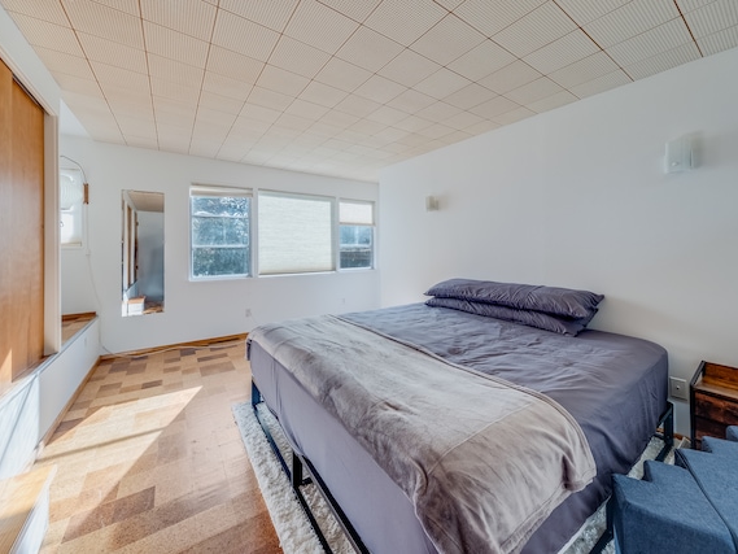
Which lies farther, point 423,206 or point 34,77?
point 423,206

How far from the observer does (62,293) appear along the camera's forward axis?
11.3 ft

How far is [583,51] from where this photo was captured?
2043 mm

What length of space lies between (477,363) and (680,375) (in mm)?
1675

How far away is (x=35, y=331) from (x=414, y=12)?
3.12 m

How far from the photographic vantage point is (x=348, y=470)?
4.18 feet

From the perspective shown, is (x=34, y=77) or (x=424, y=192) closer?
(x=34, y=77)

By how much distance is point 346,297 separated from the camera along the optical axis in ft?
18.7

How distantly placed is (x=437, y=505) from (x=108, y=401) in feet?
10.0

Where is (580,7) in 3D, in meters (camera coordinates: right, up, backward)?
(1.12, 1.43, -1.69)

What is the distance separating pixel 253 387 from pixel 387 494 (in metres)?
1.79

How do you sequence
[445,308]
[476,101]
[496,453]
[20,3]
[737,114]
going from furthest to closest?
[445,308], [476,101], [737,114], [20,3], [496,453]

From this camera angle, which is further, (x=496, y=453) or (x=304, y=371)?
(x=304, y=371)

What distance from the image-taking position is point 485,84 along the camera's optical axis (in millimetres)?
2437

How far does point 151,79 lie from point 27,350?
203 cm

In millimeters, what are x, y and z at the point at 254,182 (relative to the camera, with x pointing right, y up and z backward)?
(-1673, 1388, -4626)

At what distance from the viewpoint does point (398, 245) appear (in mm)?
4579

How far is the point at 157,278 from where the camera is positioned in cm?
429

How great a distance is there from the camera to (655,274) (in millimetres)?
2315

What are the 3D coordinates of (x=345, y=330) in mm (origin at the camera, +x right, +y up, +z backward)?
(-167, -378, -2258)

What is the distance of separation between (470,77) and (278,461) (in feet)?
9.56

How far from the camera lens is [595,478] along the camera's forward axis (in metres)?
1.25

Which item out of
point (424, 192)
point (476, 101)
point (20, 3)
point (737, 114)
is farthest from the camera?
point (424, 192)
